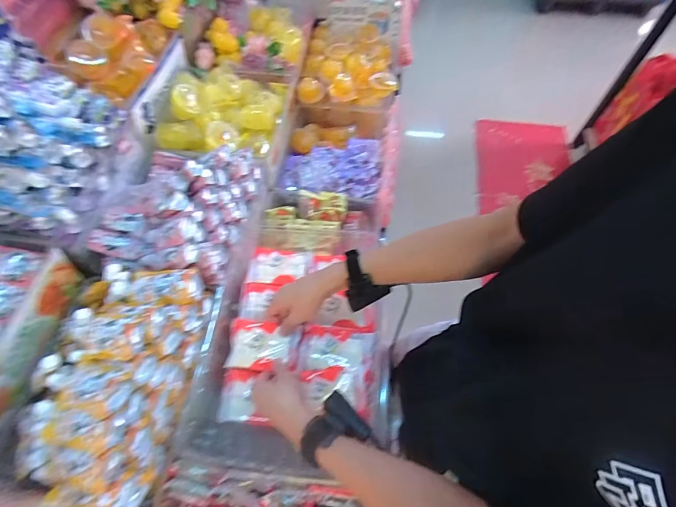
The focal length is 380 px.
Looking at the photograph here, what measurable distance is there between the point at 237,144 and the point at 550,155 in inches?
67.84

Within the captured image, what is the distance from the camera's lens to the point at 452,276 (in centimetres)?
50.7

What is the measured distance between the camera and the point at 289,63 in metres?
0.946

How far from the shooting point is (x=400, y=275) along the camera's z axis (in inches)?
20.49

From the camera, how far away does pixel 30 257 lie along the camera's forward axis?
1.804 feet

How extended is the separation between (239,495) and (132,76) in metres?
0.791

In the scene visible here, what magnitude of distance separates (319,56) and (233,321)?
795 millimetres

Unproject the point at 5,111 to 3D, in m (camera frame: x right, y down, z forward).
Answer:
(-0.449, -0.192, 0.493)

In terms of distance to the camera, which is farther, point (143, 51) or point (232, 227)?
point (143, 51)

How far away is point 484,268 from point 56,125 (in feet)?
2.148

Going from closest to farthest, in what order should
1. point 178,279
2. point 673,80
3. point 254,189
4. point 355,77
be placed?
1. point 178,279
2. point 254,189
3. point 355,77
4. point 673,80

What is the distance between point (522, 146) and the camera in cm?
196.9

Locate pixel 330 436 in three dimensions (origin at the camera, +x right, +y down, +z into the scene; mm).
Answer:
(-9, 217, 446)

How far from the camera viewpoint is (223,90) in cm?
85.2

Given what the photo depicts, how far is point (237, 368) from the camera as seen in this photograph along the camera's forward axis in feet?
1.909

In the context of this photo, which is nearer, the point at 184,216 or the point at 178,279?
the point at 178,279

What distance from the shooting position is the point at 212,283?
0.634m

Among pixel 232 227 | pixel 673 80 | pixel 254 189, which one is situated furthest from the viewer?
pixel 673 80

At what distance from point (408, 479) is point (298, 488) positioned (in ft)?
0.530

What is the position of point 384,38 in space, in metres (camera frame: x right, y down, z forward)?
(0.133, -0.624, 1.101)

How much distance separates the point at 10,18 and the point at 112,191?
0.405 meters

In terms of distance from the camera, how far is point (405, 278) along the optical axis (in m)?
0.523
